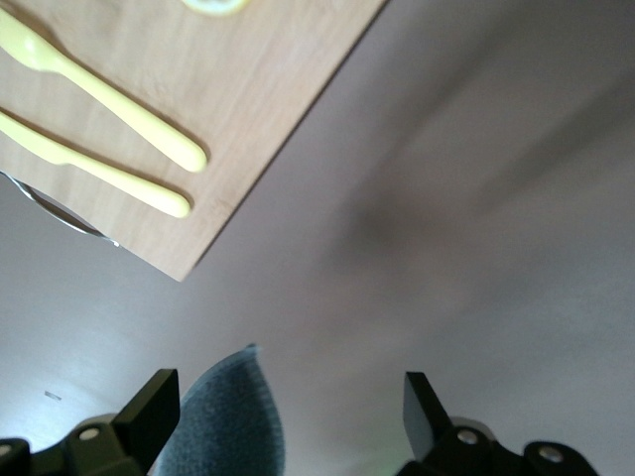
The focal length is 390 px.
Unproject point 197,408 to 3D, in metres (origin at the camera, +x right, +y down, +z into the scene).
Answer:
(-0.056, 0.077, 0.174)

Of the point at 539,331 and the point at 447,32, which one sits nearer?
the point at 447,32

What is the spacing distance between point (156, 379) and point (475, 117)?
20.7 cm

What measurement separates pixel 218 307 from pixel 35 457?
0.286 metres

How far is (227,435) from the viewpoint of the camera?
0.169 m

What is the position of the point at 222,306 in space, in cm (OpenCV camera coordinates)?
(-9.7, 6.8, 38.5)

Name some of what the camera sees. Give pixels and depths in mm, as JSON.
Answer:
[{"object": "grey cloth", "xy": [223, 416], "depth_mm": 172}]

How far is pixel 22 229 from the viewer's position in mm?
380

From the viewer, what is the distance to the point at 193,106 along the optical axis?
24.0cm

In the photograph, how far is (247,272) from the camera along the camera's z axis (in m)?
0.344

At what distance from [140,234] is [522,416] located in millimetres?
407

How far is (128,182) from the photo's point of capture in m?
0.283

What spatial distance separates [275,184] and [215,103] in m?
0.069

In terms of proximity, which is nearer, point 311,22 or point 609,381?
point 311,22

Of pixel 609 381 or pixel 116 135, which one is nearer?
pixel 116 135

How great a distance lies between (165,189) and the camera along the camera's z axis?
0.283 meters

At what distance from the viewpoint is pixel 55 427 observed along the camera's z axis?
769mm

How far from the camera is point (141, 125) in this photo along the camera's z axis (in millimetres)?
252
